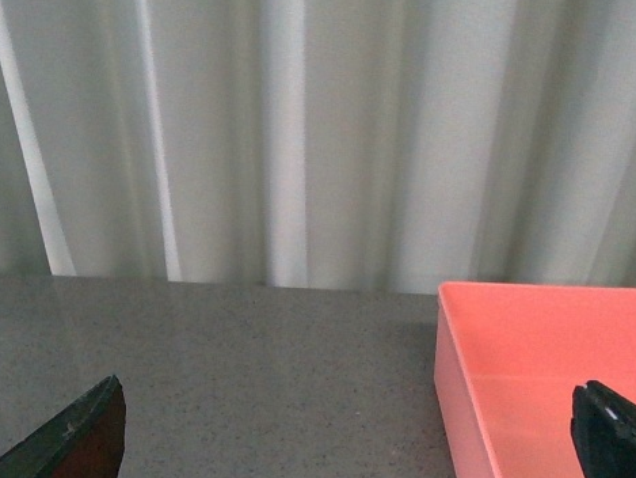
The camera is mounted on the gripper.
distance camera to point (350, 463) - 0.43 m
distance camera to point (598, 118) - 0.57 m
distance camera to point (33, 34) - 0.57 m
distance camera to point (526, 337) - 0.52 m
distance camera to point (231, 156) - 0.65 m
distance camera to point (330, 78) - 0.58 m
